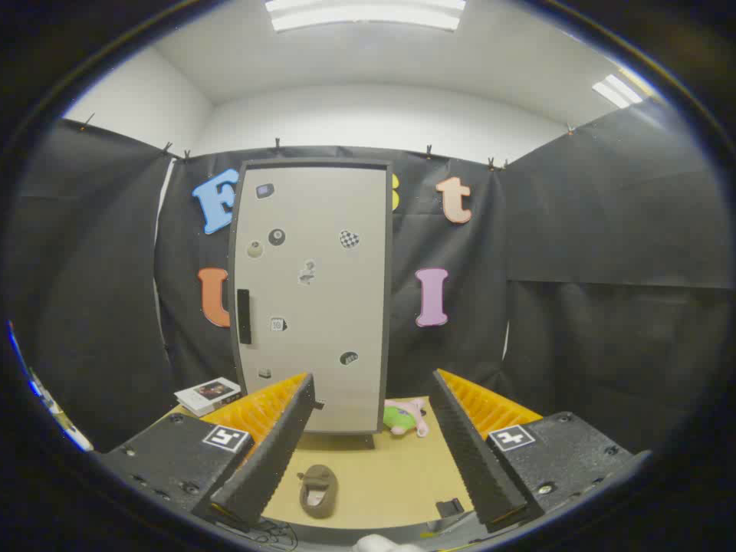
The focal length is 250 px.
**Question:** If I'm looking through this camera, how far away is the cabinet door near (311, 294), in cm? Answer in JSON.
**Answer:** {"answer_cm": 50.2}

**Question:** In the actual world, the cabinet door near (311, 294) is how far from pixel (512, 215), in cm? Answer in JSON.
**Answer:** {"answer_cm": 110.3}

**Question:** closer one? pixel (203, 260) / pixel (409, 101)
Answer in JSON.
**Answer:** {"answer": "pixel (203, 260)"}

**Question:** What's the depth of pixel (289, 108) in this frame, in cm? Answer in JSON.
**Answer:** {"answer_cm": 113.0}

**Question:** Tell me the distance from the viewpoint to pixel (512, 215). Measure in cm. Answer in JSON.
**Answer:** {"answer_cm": 107.2}

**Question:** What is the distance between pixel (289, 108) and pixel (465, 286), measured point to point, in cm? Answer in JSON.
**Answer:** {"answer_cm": 159.5}

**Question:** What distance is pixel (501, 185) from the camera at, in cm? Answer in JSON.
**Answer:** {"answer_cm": 113.4}

